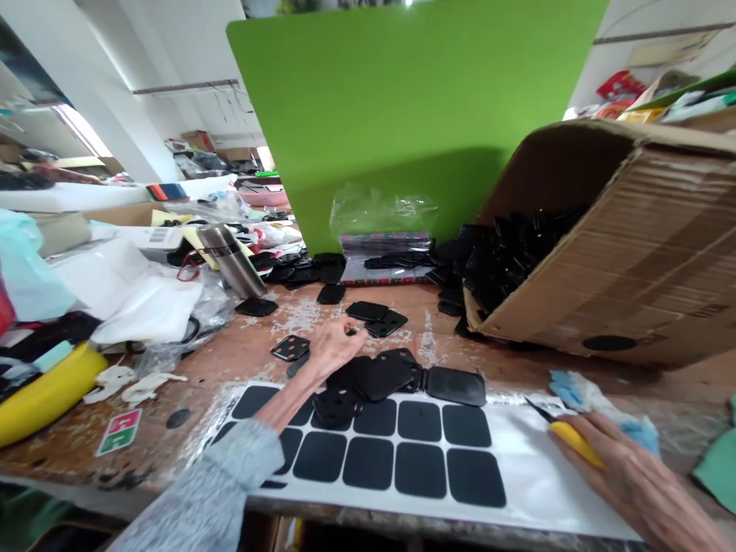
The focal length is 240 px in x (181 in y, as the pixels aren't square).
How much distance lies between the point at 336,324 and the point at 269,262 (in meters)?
0.468

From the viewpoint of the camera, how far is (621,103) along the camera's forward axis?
180.3cm

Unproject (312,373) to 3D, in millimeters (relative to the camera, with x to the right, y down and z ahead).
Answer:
(-63, 147, 278)

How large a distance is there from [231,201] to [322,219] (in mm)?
759

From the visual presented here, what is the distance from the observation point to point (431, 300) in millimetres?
546

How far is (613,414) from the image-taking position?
11.24 inches

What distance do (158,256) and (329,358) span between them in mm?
558

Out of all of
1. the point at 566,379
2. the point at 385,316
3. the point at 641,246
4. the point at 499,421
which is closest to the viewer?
the point at 641,246

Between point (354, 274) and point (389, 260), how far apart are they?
109 mm

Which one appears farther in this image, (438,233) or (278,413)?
(438,233)

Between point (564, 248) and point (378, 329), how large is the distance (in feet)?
1.122

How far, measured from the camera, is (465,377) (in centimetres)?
35.9

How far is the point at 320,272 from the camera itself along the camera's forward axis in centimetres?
66.9

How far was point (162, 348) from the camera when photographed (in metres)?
0.445

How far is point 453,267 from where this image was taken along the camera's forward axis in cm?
59.4

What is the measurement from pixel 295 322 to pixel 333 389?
0.699ft

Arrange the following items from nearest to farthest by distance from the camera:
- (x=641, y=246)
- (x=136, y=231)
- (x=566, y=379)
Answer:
(x=641, y=246), (x=566, y=379), (x=136, y=231)

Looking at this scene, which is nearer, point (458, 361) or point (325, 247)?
point (458, 361)

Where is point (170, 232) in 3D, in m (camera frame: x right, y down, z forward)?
(-0.470, -0.139, 0.590)

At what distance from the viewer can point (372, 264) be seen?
25.11 inches

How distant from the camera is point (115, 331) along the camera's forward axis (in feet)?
1.486

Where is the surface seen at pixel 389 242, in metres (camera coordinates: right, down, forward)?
(0.062, -0.122, 0.658)

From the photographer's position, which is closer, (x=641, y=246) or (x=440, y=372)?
(x=641, y=246)
